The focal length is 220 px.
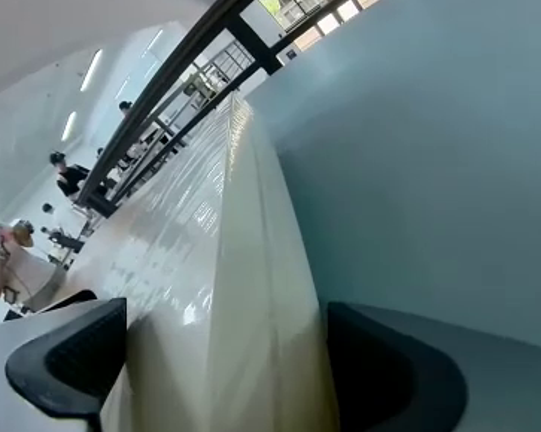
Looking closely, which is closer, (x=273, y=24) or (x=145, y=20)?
(x=145, y=20)

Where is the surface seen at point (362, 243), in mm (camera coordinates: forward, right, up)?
(150, 61, -19)

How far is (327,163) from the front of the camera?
8.65 inches

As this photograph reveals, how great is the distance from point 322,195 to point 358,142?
6.4 centimetres

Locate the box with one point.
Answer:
(248, 300)

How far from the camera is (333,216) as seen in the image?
0.180 meters

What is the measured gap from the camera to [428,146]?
0.153 meters

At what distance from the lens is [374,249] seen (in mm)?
142

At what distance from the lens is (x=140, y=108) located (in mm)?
748

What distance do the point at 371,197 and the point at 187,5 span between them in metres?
6.141

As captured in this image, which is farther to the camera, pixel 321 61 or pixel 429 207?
pixel 321 61

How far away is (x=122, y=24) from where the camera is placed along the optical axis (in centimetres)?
201.8

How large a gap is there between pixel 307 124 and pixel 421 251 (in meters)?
0.218

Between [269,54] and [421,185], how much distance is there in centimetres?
67.2

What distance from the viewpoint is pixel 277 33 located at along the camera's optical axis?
15.219ft

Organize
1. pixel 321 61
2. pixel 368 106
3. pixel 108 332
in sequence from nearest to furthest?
pixel 108 332
pixel 368 106
pixel 321 61

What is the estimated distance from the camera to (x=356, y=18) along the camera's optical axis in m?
0.415

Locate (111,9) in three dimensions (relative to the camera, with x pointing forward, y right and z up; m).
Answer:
(1.751, -1.963, 2.735)
